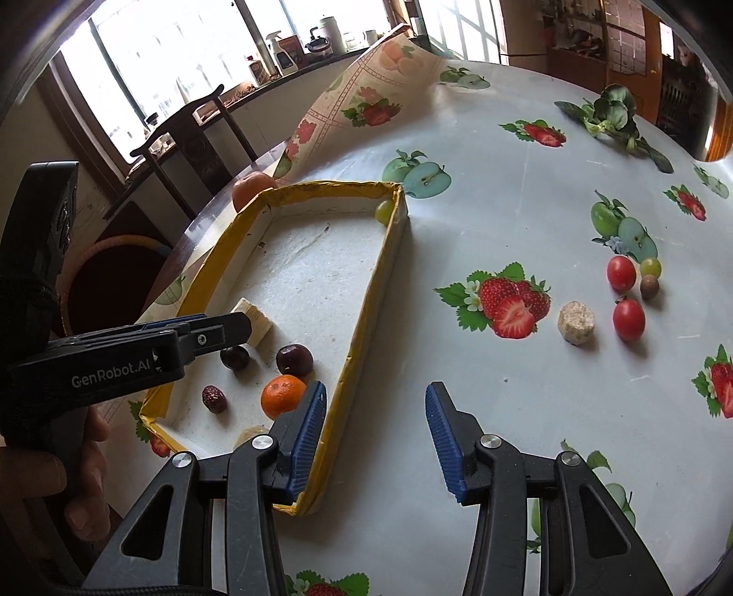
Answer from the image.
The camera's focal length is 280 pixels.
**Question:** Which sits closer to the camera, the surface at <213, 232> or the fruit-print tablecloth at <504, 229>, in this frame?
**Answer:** fruit-print tablecloth at <504, 229>

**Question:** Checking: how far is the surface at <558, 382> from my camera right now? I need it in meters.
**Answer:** 0.162

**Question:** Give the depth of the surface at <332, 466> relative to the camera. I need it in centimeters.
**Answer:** 17.2

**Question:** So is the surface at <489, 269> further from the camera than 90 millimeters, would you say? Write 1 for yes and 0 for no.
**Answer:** 1

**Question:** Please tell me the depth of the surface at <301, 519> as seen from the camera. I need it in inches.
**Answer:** 6.0

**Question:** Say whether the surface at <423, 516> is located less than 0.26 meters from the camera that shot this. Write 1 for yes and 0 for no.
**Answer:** 1

